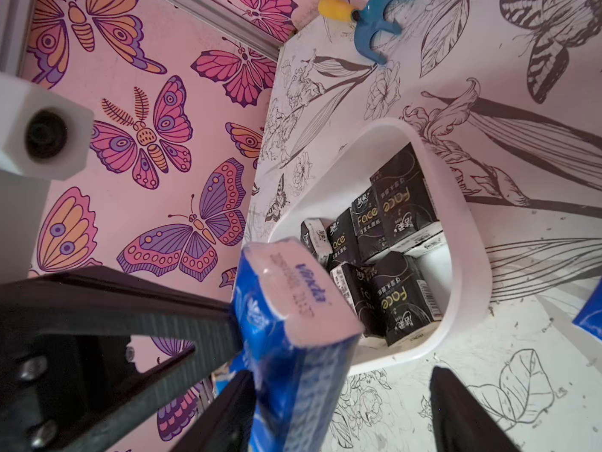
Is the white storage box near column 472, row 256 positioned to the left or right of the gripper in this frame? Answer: right
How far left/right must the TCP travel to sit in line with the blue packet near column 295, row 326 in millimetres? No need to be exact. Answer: 13mm to the left
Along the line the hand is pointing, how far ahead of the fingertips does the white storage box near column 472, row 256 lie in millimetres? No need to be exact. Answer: ~84mm
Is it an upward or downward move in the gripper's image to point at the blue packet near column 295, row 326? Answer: up
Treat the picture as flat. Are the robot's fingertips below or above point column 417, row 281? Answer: below
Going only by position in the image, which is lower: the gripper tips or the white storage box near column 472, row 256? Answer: the gripper tips
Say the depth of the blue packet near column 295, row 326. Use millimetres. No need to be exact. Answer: ~76mm
